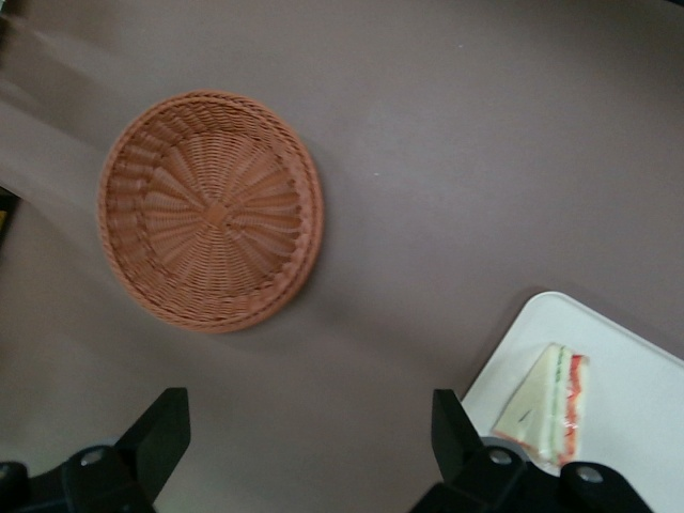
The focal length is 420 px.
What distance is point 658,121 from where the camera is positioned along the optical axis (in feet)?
1.562

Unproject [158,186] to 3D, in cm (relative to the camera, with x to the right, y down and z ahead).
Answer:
(-25.0, -10.1, 55.4)

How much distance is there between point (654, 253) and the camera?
1.603 feet

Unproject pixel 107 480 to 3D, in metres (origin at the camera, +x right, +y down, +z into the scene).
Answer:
(-0.055, 0.050, 0.094)

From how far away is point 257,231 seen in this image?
1.770ft

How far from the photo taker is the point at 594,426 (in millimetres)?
514

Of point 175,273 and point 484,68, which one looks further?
point 175,273

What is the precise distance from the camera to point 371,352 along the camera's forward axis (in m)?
0.546

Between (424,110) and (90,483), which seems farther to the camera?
(424,110)

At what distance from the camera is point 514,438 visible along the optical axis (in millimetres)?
475

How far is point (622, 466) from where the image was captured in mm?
514

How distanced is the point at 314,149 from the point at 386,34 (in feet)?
0.539

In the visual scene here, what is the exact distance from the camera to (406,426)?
0.549m

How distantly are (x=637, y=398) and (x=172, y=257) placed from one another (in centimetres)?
61.9

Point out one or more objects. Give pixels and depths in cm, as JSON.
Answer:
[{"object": "basket", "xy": [210, 210], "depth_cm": 54.6}, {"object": "sandwich", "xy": [550, 405], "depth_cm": 45.2}, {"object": "tray", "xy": [631, 363], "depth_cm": 50.1}]

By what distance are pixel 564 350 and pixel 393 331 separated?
210 millimetres

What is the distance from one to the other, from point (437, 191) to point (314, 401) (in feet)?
1.055

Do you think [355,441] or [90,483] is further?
[355,441]
